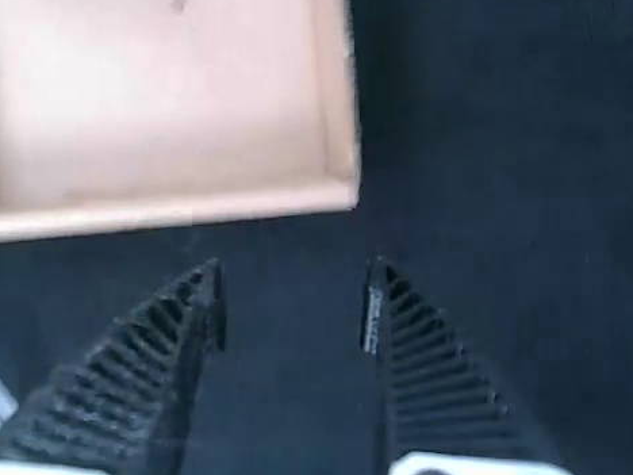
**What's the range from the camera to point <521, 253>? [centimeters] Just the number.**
24.6

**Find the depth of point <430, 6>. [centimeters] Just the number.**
22.8

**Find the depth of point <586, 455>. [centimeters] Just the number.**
26.2

